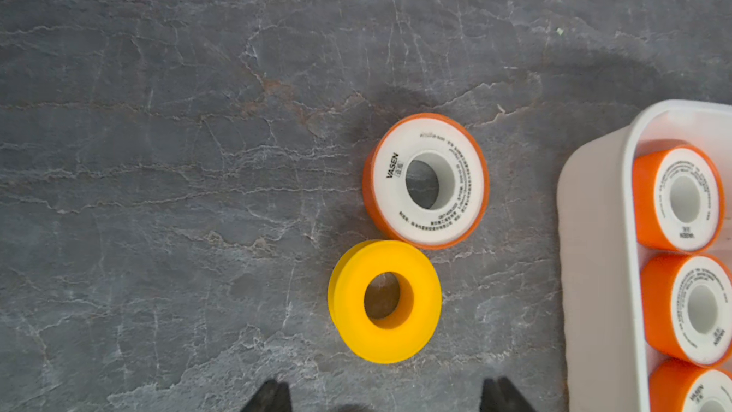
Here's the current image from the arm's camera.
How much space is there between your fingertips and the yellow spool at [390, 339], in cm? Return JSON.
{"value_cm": 9.4}

